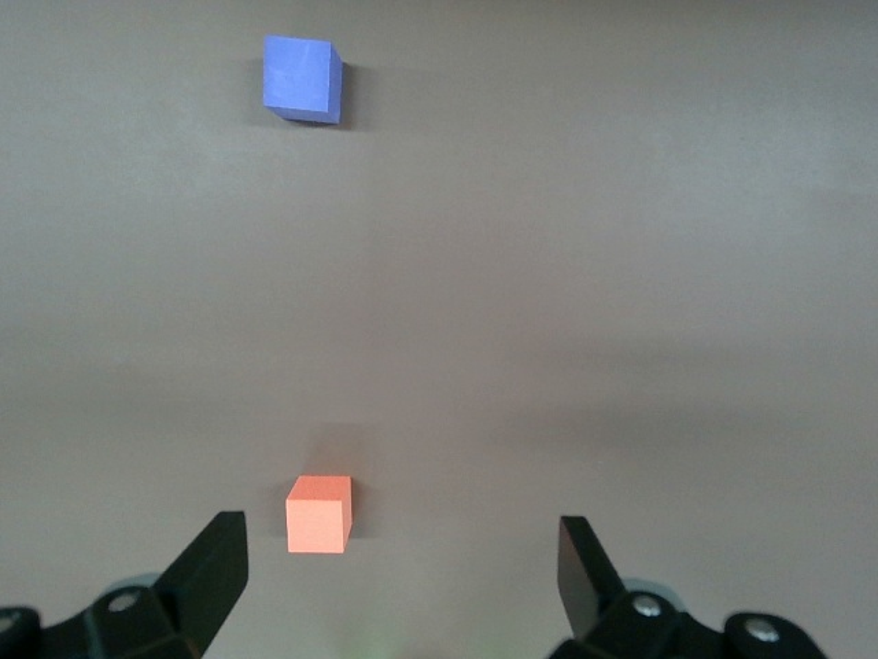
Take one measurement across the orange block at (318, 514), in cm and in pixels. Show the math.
True size ≈ 8.2 cm
Opposite edges: (318, 475), (318, 552)
Size in pixels = 552 - 475 = 77 px
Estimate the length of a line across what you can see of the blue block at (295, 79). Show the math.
True size ≈ 7.1 cm
Opposite edges: (263, 78), (341, 81)
Size in pixels = √((341 - 263)² + (81 - 78)²) = 78 px
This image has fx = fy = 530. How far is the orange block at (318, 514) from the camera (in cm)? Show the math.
Depth = focal length × true size / size in pixels = 530 × 8.2 / 77 = 56.4 cm
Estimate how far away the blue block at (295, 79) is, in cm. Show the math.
Depth = focal length × true size / size in pixels = 530 × 7.1 / 78 = 48.2 cm
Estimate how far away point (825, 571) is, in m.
0.653
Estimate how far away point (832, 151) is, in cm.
55.3
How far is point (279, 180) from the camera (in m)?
0.550
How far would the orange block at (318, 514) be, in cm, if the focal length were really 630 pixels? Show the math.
Depth = focal length × true size / size in pixels = 630 × 8.2 / 77 = 67.1 cm
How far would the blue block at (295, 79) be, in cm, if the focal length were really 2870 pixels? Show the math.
Depth = focal length × true size / size in pixels = 2870 × 7.1 / 78 = 261.2 cm
